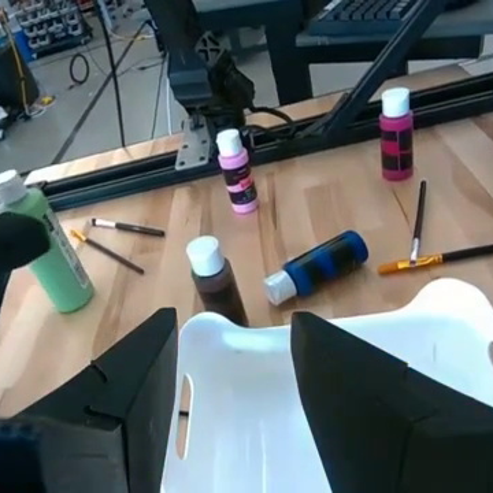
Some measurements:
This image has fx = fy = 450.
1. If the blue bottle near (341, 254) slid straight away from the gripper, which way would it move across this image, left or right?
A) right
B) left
A)
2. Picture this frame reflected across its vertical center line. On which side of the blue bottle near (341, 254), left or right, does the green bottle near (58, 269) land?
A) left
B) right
B)
